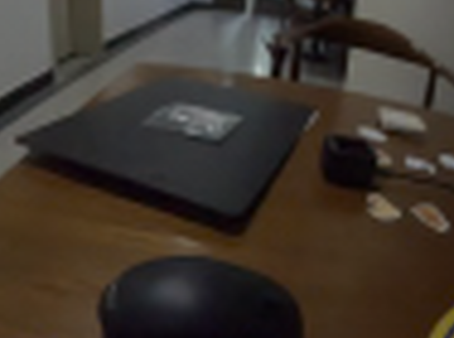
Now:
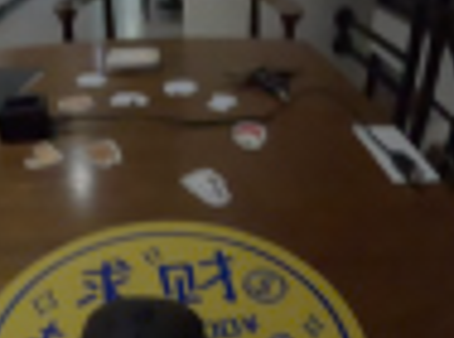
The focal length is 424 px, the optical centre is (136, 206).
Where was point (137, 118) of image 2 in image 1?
[438, 186]
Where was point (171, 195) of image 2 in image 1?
out of view
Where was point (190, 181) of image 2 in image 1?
out of view
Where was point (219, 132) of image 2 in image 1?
out of view
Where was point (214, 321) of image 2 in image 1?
out of view
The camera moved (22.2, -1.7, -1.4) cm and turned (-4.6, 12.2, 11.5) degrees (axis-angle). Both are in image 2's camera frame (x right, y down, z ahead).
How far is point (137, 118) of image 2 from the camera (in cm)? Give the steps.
In image 1: (438, 186)
Lens distortion: too large to triangulate
Depth by eye ≈ 43.0 cm
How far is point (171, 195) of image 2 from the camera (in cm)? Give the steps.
In image 1: out of view, so can't triangulate
Depth by eye ≈ 32.3 cm
